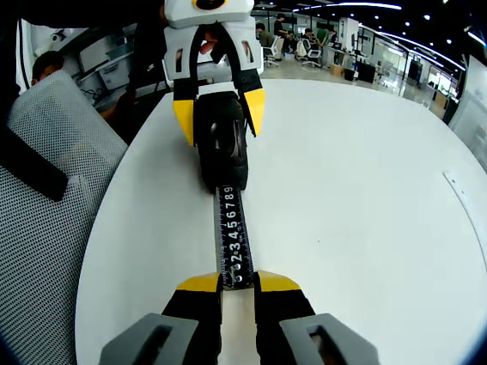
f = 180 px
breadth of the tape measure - 24 millimetres.
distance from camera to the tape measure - 137 millimetres.
